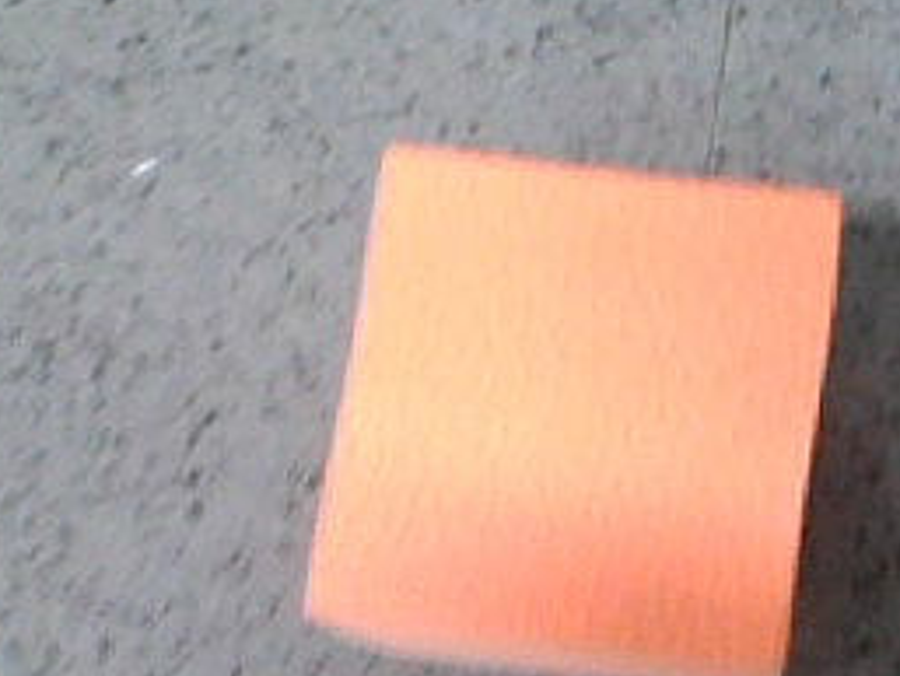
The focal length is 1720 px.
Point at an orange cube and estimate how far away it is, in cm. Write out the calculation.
Pixel: (586, 352)
Edge pixels: (541, 669), (608, 169)
Apparent span = √((608 - 541)² + (669 - 169)²) = 504 px
Actual span ≈ 6.4 cm
Distance from the camera = focal length × actual span / apparent span = 1720 × 6.4 / 504 = 21.8 cm
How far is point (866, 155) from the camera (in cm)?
28.6
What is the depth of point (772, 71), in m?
0.292
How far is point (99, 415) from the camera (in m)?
0.282
